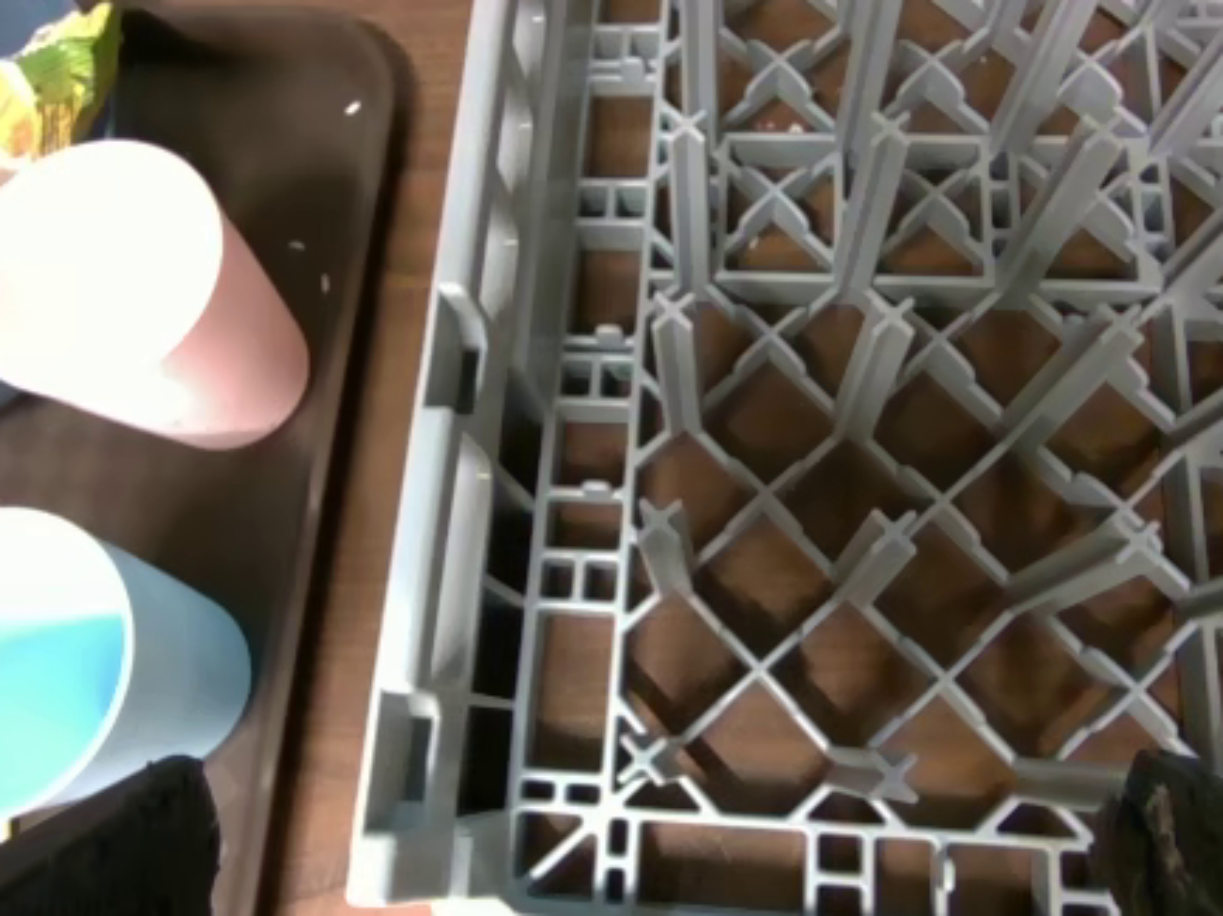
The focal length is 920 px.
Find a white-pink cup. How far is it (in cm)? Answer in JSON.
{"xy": [122, 308], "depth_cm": 27.0}
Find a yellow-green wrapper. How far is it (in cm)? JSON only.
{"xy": [1, 111], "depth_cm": 32.2}
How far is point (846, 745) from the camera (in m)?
0.282
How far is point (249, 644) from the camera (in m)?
0.302
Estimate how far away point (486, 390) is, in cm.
24.1
